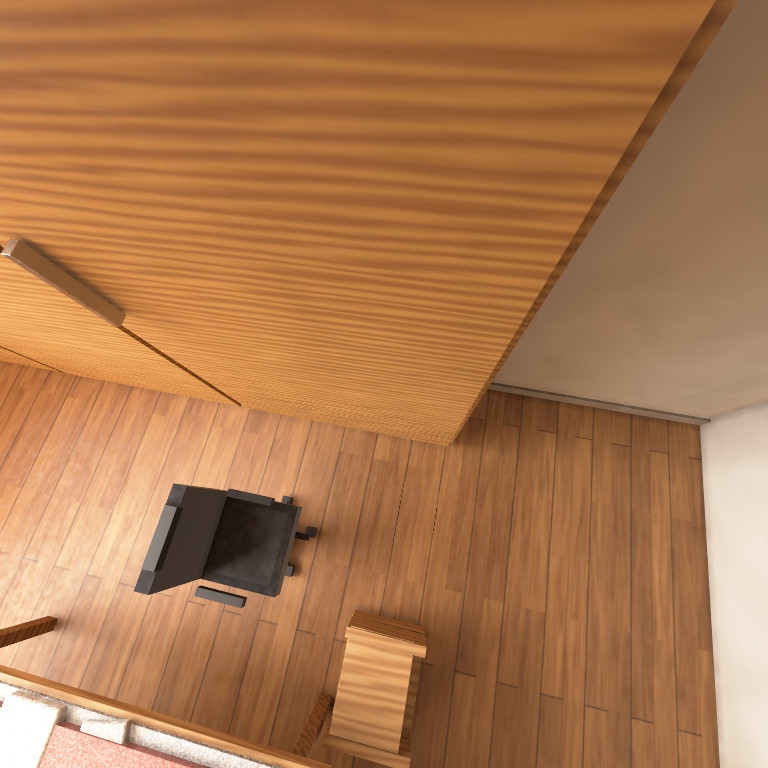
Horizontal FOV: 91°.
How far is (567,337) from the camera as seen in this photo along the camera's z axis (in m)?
1.856

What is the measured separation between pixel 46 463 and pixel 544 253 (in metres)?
3.496

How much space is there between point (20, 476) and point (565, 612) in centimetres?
376.9

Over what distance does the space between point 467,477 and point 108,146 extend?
2.370 m

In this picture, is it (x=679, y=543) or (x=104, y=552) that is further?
(x=104, y=552)

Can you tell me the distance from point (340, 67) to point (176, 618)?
2.911 metres

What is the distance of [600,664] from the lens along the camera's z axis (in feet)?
7.013

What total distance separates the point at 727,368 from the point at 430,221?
1986mm

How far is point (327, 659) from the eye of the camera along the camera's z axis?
2.222m

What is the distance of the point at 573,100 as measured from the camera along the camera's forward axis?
0.429 meters

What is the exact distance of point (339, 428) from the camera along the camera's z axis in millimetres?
2671

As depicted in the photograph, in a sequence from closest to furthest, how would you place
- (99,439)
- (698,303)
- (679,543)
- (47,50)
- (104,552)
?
(47,50), (698,303), (679,543), (104,552), (99,439)

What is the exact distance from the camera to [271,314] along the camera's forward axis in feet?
3.722

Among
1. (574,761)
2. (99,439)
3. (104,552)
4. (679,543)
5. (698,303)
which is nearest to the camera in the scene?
(698,303)

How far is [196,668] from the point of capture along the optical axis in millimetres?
2246

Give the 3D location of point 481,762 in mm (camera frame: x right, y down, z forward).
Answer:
(525, 2039, 2028)

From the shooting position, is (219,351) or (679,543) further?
(679,543)

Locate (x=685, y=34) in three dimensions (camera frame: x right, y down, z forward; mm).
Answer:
(286, -331, 357)

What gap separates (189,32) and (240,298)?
0.679 m

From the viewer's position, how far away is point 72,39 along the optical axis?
0.479m

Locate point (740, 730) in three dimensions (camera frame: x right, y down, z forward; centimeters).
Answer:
(179.0, 174.0, 189.0)

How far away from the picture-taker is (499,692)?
6.964 feet

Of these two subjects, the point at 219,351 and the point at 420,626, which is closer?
the point at 219,351
